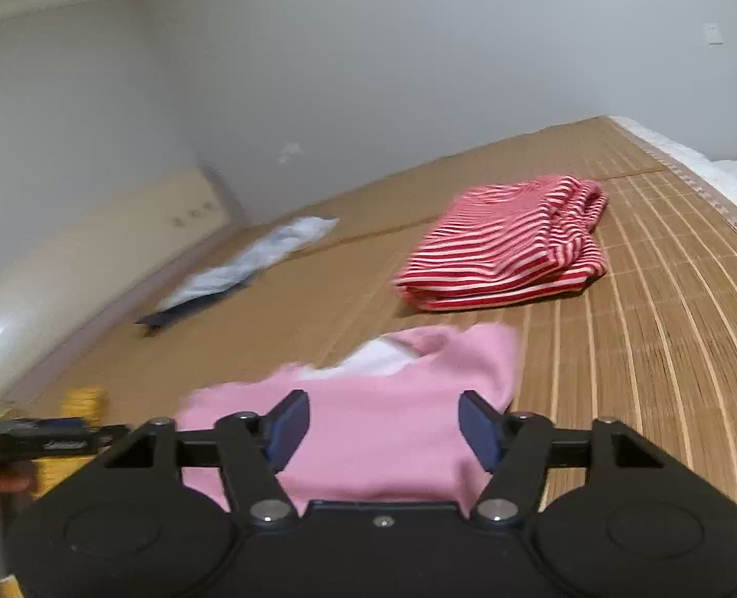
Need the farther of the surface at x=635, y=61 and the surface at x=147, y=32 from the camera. The surface at x=147, y=32.
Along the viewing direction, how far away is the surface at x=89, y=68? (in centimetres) 145.4 cm.
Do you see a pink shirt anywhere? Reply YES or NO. YES.
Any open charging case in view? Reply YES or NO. NO.
